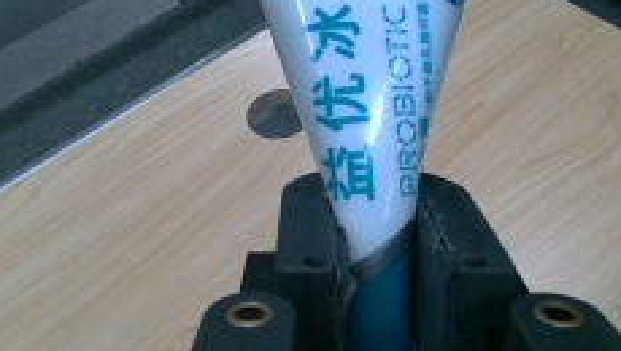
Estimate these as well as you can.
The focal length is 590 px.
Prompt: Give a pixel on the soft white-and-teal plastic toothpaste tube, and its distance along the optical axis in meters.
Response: (360, 85), 0.089 m

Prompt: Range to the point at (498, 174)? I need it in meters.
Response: 0.389 m

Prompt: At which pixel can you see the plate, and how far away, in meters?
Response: Not in view

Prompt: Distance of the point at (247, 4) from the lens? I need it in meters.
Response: 1.515 m

